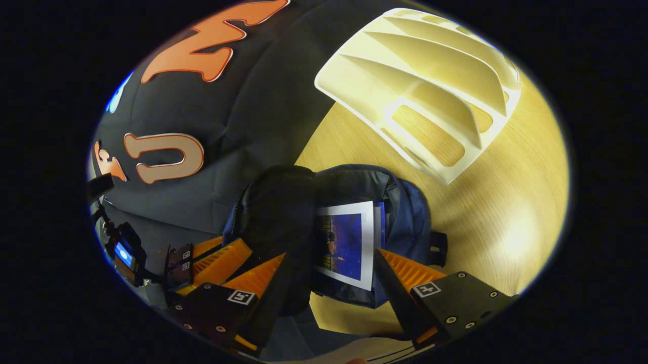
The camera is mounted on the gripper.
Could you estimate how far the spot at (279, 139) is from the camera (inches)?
The spot at (279, 139) sits about 20.6 in away.
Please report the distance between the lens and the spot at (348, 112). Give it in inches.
It's 16.8 in away.
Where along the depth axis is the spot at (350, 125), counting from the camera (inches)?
It's roughly 16.3 in from the lens.
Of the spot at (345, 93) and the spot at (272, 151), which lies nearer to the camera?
That's the spot at (345, 93).
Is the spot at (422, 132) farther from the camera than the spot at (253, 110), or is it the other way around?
The spot at (253, 110) sits farther back.
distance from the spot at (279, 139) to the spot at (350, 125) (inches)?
roughly 9.9 in
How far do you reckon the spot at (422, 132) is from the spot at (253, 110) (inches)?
~17.0 in
